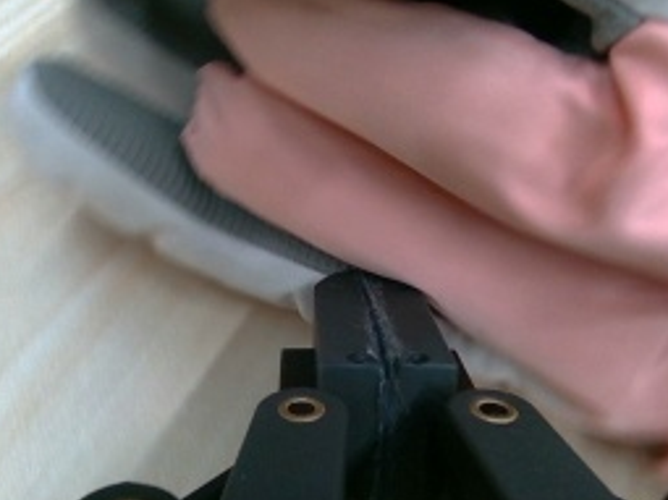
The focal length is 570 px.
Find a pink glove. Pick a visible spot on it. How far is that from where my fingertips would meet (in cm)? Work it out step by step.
Where the fingertips would meet: at (360, 320), depth ≈ 11.4 cm
Pink glove: at (614, 208), depth ≈ 9.0 cm
Forward = object depth − fingertip depth = 9.0 − 11.4 = -2.4 cm
Right of the fingertips ≈ 3.9 cm
Down from the fingertips ≈ -1.9 cm
Distance = √(forward² + right² + down²) = √((-2.4)² + 3.9² + (-1.9)²) = 5.0 cm
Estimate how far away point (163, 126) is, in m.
0.107
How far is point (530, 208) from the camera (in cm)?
8.0
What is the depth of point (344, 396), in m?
0.078
